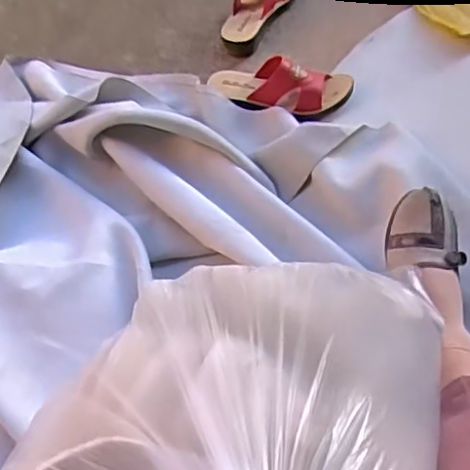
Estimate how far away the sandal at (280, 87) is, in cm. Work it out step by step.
Edge pixels: (214, 73), (345, 101)
Actual size ≈ 21.3 cm
Size in pixels = sqrt((345 - 214)^2 + (101 - 73)^2) = 134 px
Focal length ≈ 660 px
Distance = focal length * actual size / size in pixels = 660 * 21.3 / 134 = 104.9 cm
